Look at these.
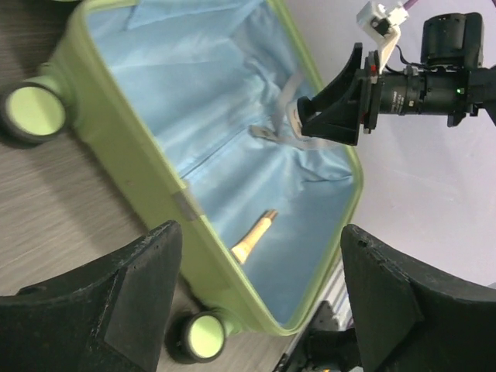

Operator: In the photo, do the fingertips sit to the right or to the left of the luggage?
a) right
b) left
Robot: a
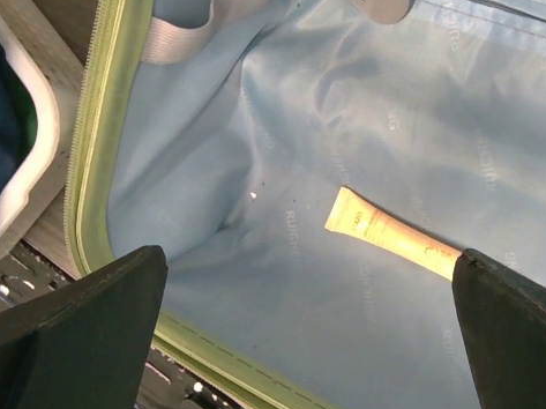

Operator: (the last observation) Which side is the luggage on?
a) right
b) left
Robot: a
